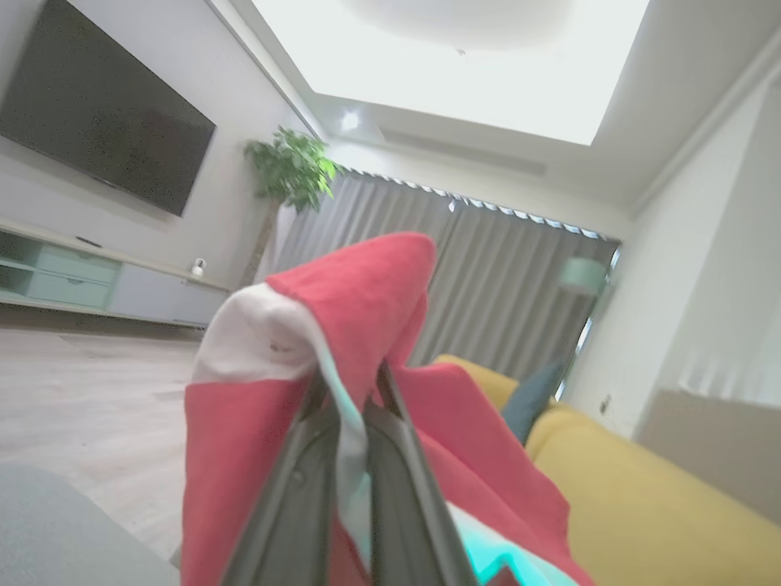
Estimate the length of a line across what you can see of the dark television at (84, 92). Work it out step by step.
True size ≈ 117.1 cm
Edge pixels: (17, 61), (207, 149)
Size in the image = sqrt((207 - 17)^2 + (149 - 61)^2) = 209 px
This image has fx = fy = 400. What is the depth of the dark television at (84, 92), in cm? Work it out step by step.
Distance from the camera = focal length * true size / size in the image = 400 * 117.1 / 209 = 224.1 cm
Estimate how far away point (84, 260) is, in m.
2.148
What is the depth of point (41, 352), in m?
1.851
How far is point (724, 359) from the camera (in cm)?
140.8
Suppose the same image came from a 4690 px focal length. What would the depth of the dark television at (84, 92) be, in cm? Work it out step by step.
Distance from the camera = focal length * true size / size in the image = 4690 * 117.1 / 209 = 2627.7 cm
